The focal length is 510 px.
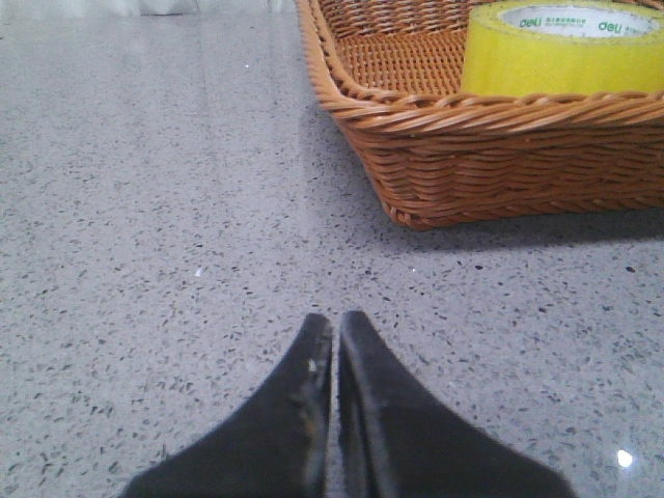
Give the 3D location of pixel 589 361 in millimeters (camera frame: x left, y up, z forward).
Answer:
(-82, -43, 165)

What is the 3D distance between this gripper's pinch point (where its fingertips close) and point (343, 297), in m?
0.077

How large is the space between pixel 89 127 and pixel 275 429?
1.031 feet

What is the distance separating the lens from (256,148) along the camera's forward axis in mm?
298

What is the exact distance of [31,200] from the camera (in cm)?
25.4

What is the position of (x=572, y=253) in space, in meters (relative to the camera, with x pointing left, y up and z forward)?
(-0.098, -0.010, 0.211)

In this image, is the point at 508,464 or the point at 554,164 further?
the point at 554,164

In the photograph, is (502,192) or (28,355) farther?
(502,192)

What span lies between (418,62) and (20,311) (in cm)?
30.6

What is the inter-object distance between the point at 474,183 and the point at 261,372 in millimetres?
106

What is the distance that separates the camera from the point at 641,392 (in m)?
0.155

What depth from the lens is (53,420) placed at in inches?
5.96

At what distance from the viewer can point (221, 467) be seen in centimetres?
5.3

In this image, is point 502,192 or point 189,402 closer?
point 189,402

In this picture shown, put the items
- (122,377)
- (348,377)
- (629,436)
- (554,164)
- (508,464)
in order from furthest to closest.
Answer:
1. (554,164)
2. (122,377)
3. (629,436)
4. (348,377)
5. (508,464)

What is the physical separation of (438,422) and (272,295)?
0.130m

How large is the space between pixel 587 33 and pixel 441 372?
24.1 centimetres

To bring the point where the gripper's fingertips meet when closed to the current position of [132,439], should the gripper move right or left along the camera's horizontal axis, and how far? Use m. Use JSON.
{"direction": "left", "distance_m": 0.056}

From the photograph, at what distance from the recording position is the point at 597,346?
17.0 centimetres

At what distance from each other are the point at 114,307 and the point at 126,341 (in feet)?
0.064

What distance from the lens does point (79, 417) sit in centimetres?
15.2

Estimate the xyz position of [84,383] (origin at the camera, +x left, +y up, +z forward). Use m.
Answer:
(0.078, -0.049, 0.162)

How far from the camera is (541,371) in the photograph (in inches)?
6.39

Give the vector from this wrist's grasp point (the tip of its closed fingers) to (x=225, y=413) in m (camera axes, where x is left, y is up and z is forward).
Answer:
(0.031, -0.022, 0.036)

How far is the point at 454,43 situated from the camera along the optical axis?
0.419m

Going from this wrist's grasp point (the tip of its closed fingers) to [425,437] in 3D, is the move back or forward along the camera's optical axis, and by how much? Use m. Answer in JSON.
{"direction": "back", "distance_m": 0.052}

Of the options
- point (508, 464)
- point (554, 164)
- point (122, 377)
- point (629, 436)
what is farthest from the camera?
point (554, 164)
